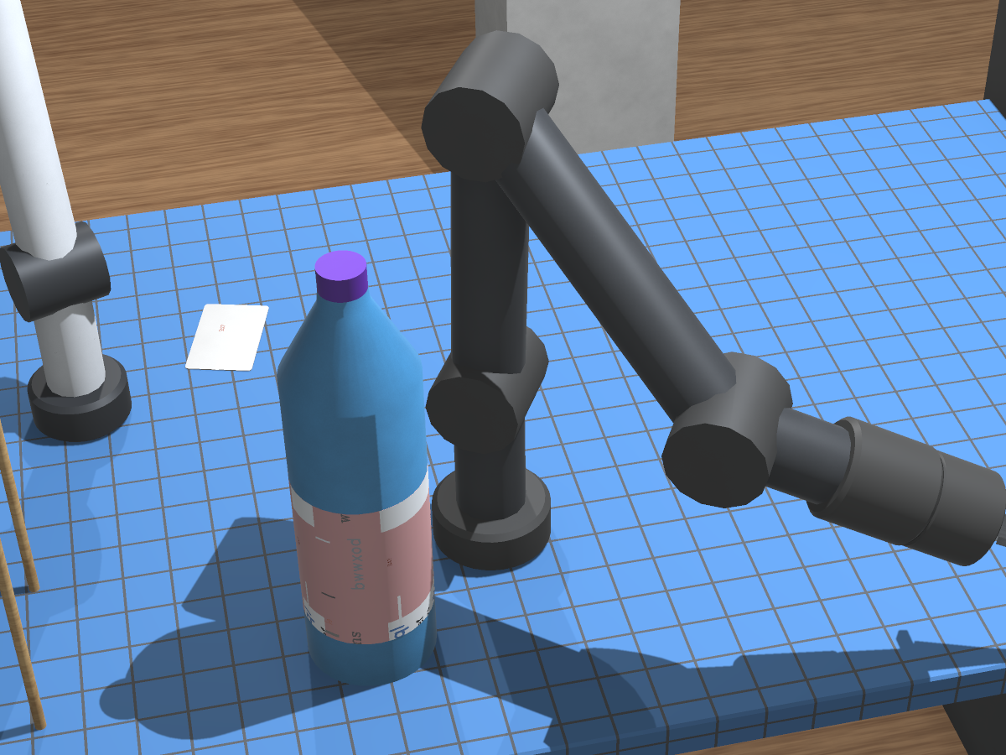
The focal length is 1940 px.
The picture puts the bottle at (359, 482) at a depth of 1.2 m.
